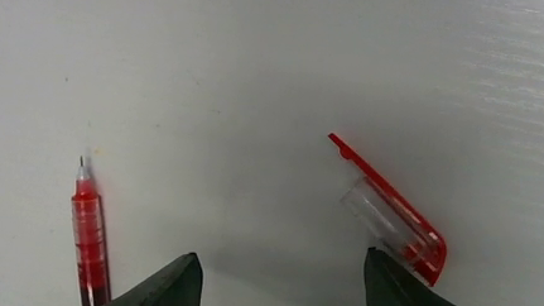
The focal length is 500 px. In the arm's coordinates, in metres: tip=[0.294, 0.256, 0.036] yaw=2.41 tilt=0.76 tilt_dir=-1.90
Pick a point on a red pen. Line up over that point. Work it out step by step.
Red pen: pixel (86, 201)
Where the gripper would land: (295, 254)
Offset right in the image ≈ -0.076 m
Offset up in the image ≈ 0.014 m
Image right, in the arm's axes = (cos(yaw), sin(yaw)) = (cos(2.41), sin(2.41)) = (-0.744, 0.668)
Image up, in the arm's axes = (-sin(yaw), cos(yaw)) = (-0.668, -0.744)
Move = offset right × image right + offset up × image up = -0.076 × (-0.744, 0.668) + 0.014 × (-0.668, -0.744) = (0.047, -0.061) m
Goal = tip + move = (0.294, 0.256) + (0.047, -0.061) = (0.341, 0.195) m
Distance to move = √(0.047² + (-0.061)²) = 0.077 m
Lined up to begin with (within 0.02 m)? 0.077 ≥ 0.02, so no
